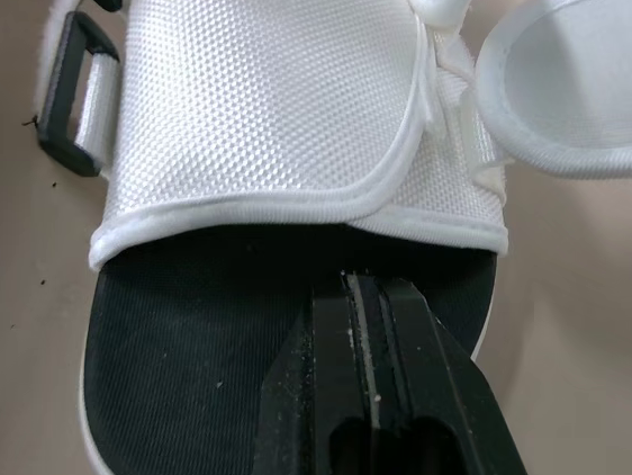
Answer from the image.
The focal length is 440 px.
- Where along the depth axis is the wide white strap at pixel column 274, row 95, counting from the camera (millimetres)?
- 83 millimetres
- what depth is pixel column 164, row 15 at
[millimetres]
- 90 millimetres
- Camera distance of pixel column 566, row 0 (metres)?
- 0.091 metres
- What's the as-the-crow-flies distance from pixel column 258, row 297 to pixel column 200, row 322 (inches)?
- 0.5 inches
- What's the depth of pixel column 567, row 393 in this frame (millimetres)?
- 108 millimetres
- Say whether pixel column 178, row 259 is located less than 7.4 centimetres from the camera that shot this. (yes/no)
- no
